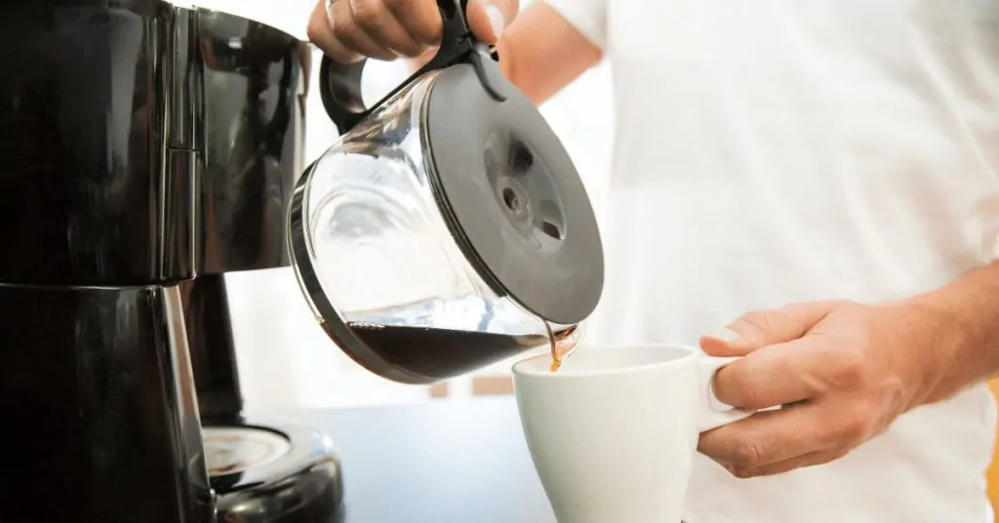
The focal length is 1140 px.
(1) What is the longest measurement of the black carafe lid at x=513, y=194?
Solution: Maybe 12.5 cm.
